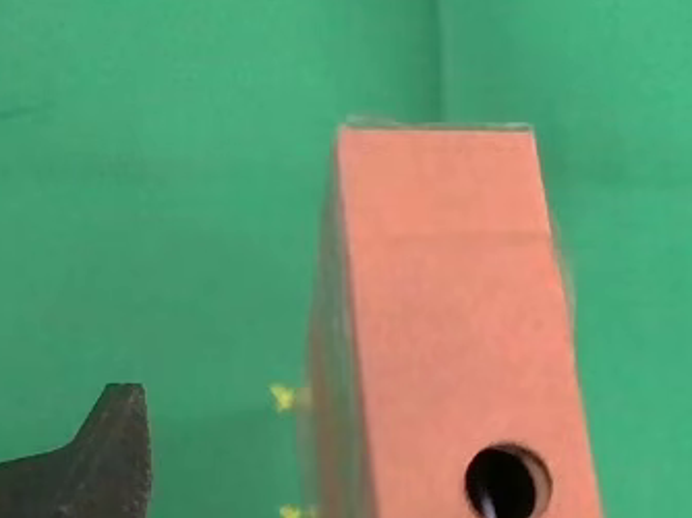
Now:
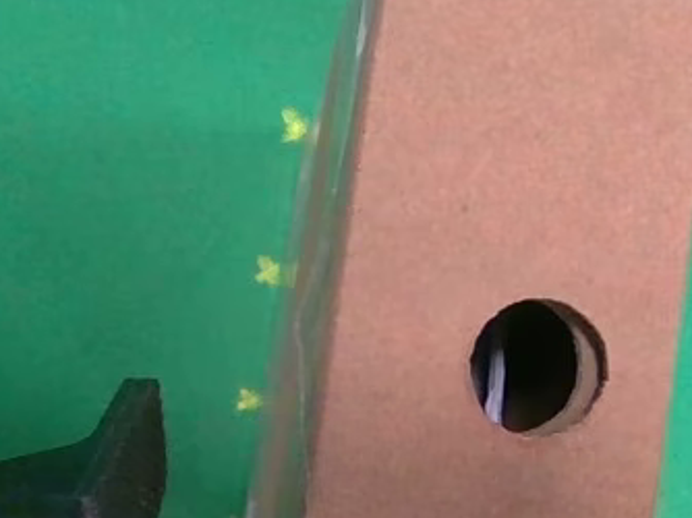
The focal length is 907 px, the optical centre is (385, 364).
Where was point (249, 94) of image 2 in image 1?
[238, 383]
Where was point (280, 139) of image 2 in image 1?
[275, 410]
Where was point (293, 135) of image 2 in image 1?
[284, 404]
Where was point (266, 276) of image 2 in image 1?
out of view
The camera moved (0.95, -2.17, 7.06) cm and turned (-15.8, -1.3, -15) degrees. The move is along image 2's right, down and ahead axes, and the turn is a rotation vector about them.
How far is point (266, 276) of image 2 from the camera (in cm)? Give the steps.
Same point in image 1: out of view, so can't triangulate
Estimated depth ≈ 38.4 cm
